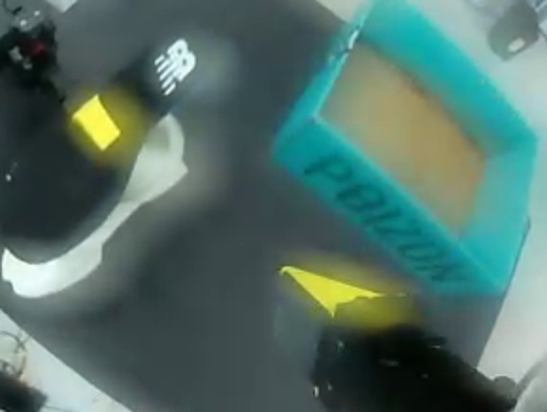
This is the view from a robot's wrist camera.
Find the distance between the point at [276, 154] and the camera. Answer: 56.6 centimetres.
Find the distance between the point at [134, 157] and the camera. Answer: 31.4 centimetres.
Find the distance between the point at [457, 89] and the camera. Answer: 64.1 centimetres.
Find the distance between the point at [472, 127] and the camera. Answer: 69.7 centimetres.
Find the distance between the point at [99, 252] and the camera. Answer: 47.4 centimetres.
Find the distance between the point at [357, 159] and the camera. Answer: 46.4 centimetres.
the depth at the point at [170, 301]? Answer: 51.1 centimetres.
